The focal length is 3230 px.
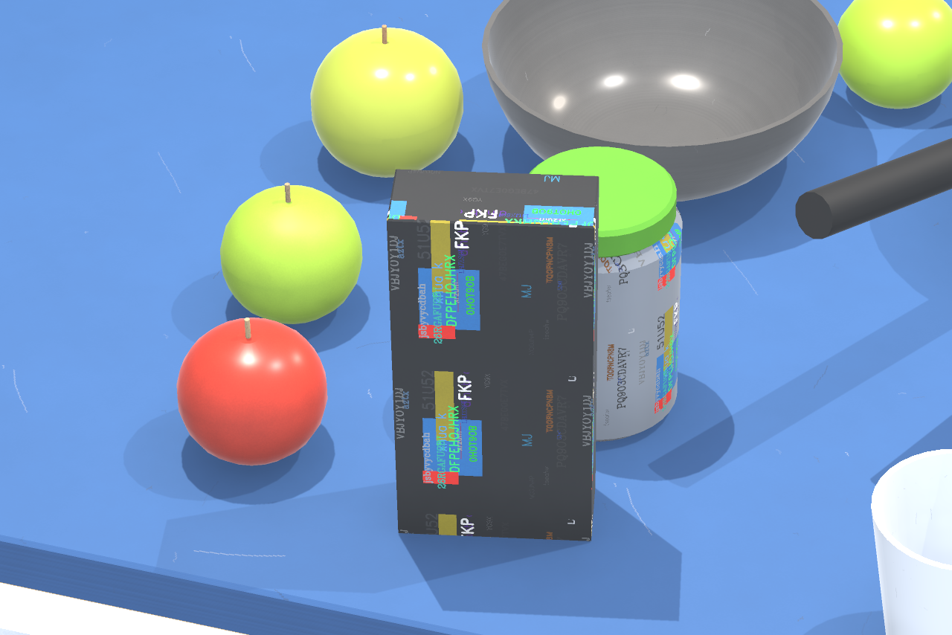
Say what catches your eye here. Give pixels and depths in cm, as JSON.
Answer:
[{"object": "bowl", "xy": [666, 80], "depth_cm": 173.9}]

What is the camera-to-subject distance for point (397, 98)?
5.379ft

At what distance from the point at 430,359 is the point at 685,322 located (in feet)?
0.73

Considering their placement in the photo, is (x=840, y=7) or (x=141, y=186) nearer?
(x=141, y=186)

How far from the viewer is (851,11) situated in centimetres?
171.2

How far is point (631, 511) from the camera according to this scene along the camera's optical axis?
1.48 m

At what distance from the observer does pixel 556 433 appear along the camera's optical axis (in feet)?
4.66

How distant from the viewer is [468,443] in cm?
142.9

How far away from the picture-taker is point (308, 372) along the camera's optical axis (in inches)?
58.17

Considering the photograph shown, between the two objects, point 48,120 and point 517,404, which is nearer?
point 517,404

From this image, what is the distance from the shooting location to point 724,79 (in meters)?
1.73

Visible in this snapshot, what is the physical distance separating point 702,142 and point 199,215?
26.7 cm

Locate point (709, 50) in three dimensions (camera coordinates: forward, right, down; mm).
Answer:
(1737, 126, -144)

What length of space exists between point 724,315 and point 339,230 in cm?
19.5

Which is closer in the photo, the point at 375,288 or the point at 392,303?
the point at 392,303

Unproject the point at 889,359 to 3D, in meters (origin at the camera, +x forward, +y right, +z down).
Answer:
(1.562, 0.200, 0.020)

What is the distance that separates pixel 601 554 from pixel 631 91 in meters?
0.37

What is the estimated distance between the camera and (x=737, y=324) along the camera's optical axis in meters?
1.58
